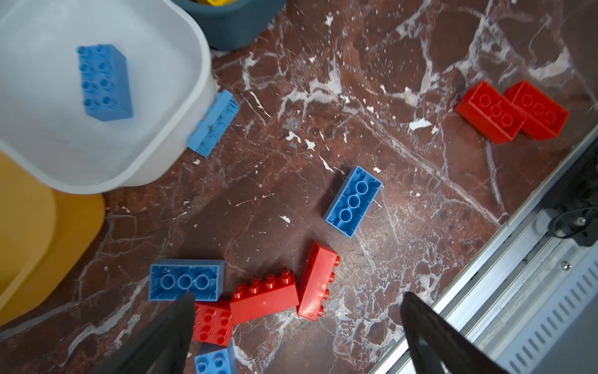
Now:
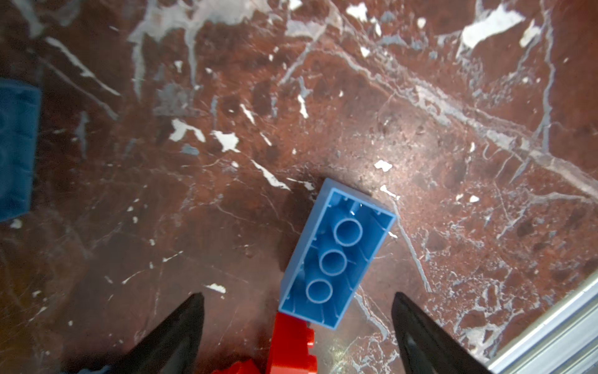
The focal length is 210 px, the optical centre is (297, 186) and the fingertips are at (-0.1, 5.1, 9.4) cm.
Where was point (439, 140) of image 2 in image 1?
[401, 163]
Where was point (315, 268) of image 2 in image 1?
[345, 202]
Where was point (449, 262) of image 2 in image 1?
[408, 227]
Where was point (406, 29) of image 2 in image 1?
[388, 118]
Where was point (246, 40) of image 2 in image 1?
[327, 109]
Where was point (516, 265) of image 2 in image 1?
[441, 236]
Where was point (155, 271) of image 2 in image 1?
[256, 202]
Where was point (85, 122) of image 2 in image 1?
[251, 124]
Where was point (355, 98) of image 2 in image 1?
[367, 139]
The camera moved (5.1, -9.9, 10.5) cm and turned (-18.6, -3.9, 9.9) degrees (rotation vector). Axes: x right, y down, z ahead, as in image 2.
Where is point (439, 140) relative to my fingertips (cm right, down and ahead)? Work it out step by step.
Same point in image 1: (401, 163)
Lens distortion: small
With the camera's turn undone = (401, 163) rotated by (18.6, 3.9, -9.9) degrees = (420, 64)
Shift in y = 64 - 140 = -76 px
Pixels from centre = 64 - 186 = -122 px
Depth = (focal length * move down - pixels from centre * move ahead) / shift = (210 * (-9.9) - (-122) * 10.5) / (-76) = (-2079 - (-1281)) / (-76) = -798 / (-76) = 10.5 cm
Right of the camera ~ 7.1 cm
Down from the camera ~ -2.1 cm
From the fingertips = (right, down, depth) - fingertips = (7.1, -2.1, 10.5) - (-0.1, 5.1, 9.4) = (7.2, -7.2, 1.1) cm
If I closed now, would that point be between the fingertips? no
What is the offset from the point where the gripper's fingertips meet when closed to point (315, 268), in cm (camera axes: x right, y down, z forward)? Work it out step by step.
Same point in image 1: (345, 202)
Lens distortion: small
With the camera's turn undone = (345, 202) rotated by (18.6, 3.9, -9.9) degrees = (358, 122)
Shift in y = 122 - 268 = -146 px
Pixels from centre = 122 - 186 = -64 px
Depth = (focal length * move down - pixels from centre * move ahead) / shift = (210 * (-9.9) - (-64) * 10.5) / (-146) = (-2079 - (-672)) / (-146) = -1407 / (-146) = 9.6 cm
Right of the camera ~ 0.8 cm
Down from the camera ~ 3.5 cm
From the fingertips = (right, down, depth) - fingertips = (0.8, 3.5, 9.6) - (-0.1, 5.1, 9.4) = (0.9, -1.6, 0.2) cm
If I closed now, would that point be between the fingertips? maybe
